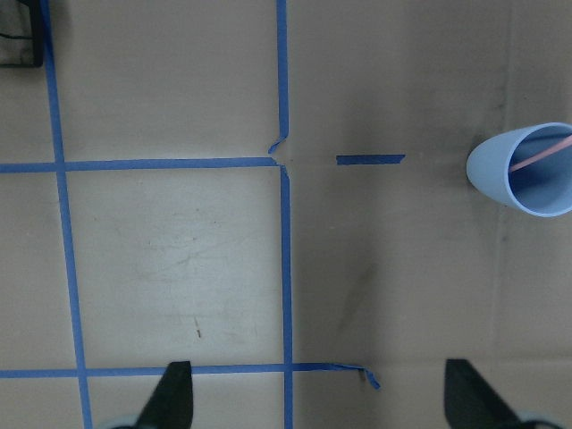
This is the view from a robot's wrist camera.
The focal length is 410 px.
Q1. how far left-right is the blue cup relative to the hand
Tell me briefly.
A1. Looks like 233 mm right.

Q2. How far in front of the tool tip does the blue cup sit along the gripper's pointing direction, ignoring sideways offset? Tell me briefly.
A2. 253 mm or so.

